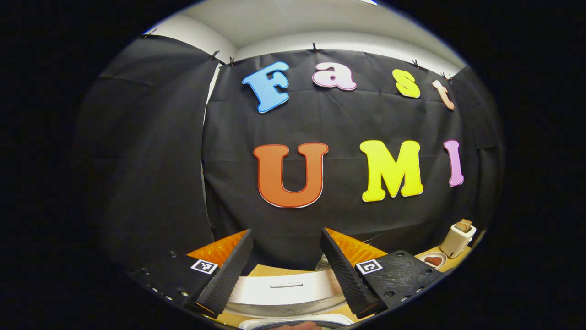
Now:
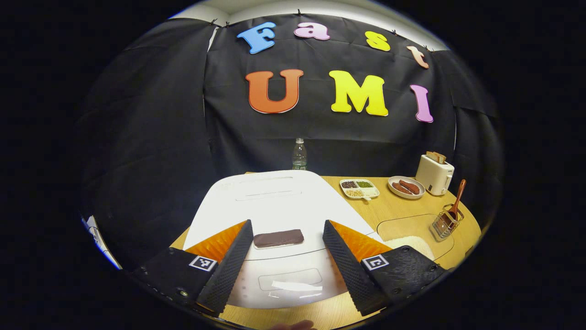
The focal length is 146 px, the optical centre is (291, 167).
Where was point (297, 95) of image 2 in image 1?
[321, 183]
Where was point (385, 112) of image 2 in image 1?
[420, 190]
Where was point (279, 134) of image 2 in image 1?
[299, 232]
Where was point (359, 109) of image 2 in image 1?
[393, 193]
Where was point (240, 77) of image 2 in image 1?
[246, 149]
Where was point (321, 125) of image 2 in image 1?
[349, 220]
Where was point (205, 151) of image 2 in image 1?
[209, 238]
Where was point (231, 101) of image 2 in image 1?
[236, 184]
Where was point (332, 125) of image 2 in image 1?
[362, 217]
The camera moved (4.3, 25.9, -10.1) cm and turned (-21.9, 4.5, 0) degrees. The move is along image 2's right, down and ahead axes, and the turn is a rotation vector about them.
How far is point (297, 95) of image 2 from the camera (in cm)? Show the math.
Same point in image 1: (321, 183)
Lens distortion: too large to triangulate
Depth ≈ 64.0 cm
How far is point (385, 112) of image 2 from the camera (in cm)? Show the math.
Same point in image 1: (420, 190)
Lens distortion: too large to triangulate
Depth ≈ 62.2 cm
